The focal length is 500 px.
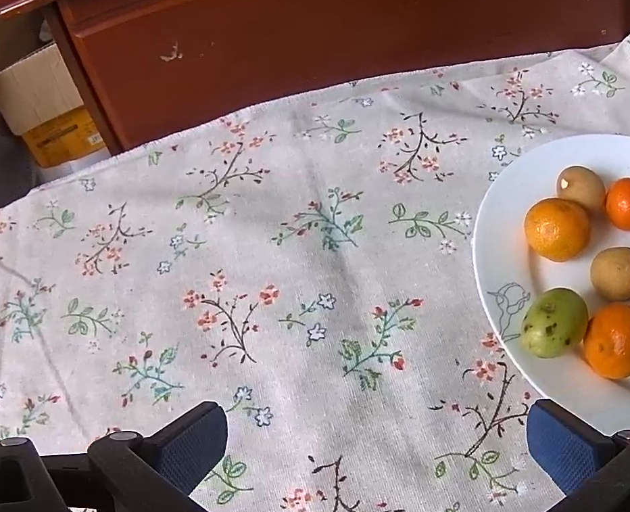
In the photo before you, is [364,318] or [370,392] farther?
[364,318]

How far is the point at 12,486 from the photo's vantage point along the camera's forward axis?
0.077m

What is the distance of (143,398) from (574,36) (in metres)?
0.387

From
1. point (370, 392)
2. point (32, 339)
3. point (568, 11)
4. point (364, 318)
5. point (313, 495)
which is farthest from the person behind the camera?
point (568, 11)

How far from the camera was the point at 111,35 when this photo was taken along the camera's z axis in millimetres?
283

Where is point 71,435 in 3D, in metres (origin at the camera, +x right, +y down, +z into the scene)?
(-0.131, 0.091, 0.232)

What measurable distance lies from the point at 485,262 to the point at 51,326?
0.827 feet

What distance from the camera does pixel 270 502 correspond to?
200 mm

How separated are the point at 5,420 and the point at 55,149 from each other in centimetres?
33.7

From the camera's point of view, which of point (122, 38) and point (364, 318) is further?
point (122, 38)

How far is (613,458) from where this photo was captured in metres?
0.078

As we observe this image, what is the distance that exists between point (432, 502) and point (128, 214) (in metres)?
0.253

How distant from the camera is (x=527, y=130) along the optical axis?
29.5 cm

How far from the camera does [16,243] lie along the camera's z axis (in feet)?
1.056

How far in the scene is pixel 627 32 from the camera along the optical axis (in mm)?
324

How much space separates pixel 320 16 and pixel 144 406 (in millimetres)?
253

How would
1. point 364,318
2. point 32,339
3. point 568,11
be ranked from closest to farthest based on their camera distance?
point 364,318, point 32,339, point 568,11

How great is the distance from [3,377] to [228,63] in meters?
0.245

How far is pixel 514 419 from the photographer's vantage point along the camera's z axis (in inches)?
8.02

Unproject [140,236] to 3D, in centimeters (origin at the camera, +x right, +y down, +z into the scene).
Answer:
(-11.1, -1.3, 30.8)

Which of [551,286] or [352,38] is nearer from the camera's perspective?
[551,286]

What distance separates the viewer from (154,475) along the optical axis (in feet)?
0.266

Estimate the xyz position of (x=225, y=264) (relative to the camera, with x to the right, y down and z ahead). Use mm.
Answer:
(-51, 4, 283)
